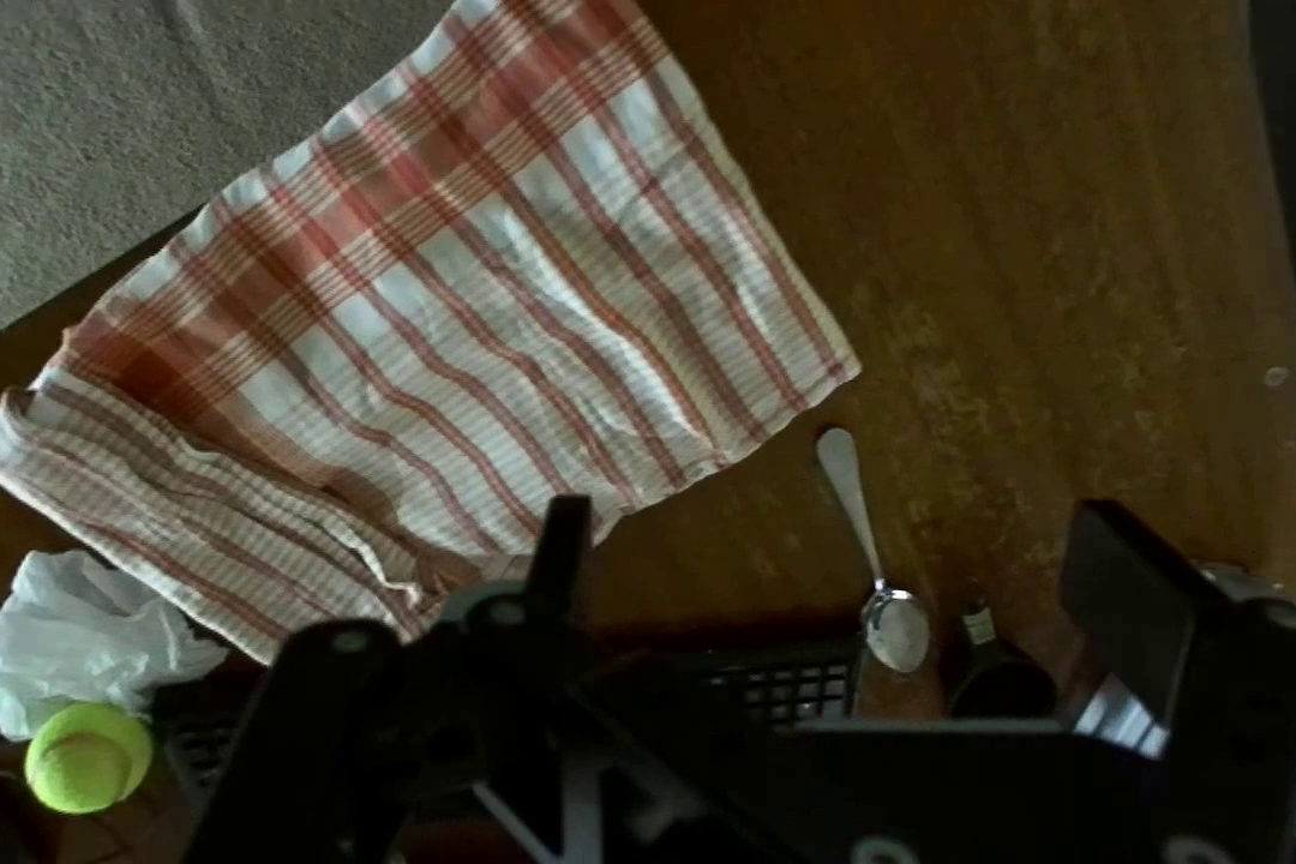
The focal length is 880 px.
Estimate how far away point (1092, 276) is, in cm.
51.6
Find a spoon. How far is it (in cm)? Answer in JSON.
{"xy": [894, 624], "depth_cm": 60.4}
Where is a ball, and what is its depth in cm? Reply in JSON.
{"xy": [87, 760], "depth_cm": 50.9}
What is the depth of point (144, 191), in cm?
110.7
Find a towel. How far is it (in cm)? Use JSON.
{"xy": [460, 325], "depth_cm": 44.2}
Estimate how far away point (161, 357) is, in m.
0.441
